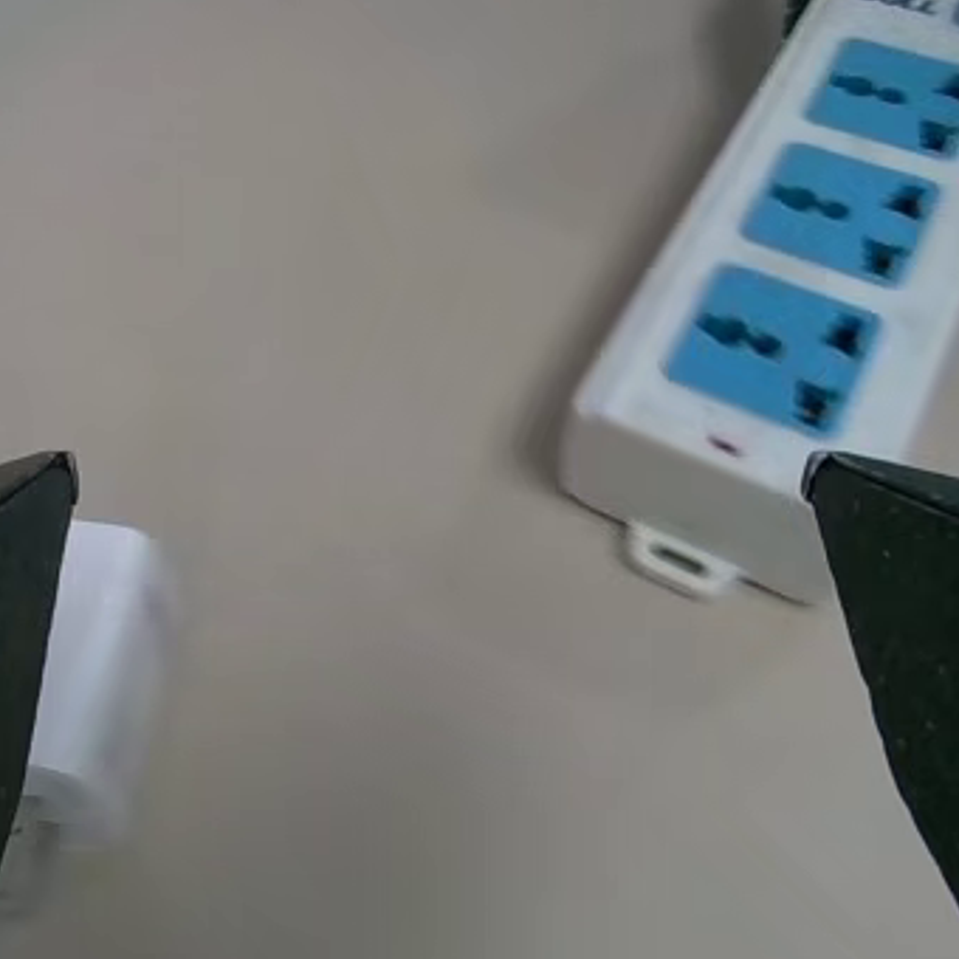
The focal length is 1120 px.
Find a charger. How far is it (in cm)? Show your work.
Pixel: (97, 686)
Edge pixels: (63, 855), (131, 529)
Apparent span = sqrt((131 - 63)**2 + (855 - 529)**2) = 333 px
Actual span ~ 5.7 cm
Distance = focal length * actual span / apparent span = 1120 * 5.7 / 333 = 19.2 cm
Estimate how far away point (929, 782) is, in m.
0.083
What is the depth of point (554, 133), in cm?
30.3
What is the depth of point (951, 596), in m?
0.080
